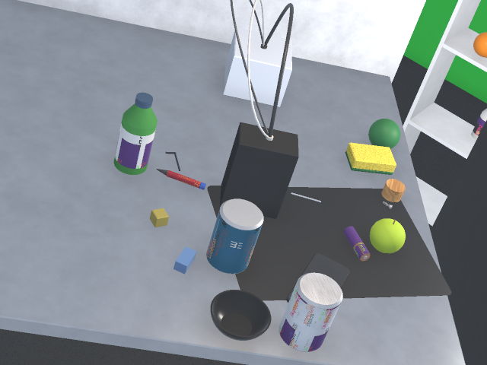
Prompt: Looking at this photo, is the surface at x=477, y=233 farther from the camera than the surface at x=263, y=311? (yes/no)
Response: Yes

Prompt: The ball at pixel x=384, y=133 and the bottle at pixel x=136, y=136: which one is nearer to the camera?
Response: bottle

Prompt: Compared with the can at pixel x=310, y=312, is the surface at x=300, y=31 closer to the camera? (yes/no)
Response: No

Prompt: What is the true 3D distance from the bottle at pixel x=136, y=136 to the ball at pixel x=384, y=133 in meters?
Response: 0.55

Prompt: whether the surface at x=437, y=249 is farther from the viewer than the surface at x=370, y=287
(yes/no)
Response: Yes

